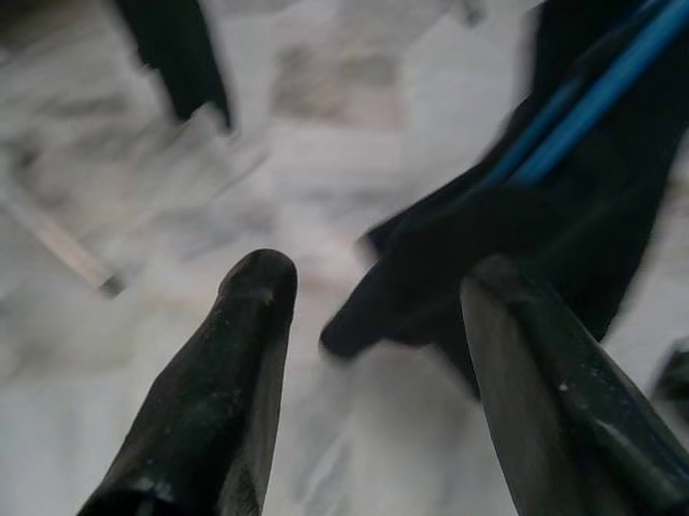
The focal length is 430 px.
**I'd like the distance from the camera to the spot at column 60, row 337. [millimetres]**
Somewhere near 802 mm.

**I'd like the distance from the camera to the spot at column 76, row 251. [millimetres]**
Somewhere near 768 mm.

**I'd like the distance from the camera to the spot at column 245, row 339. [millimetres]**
Somewhere near 65 mm.

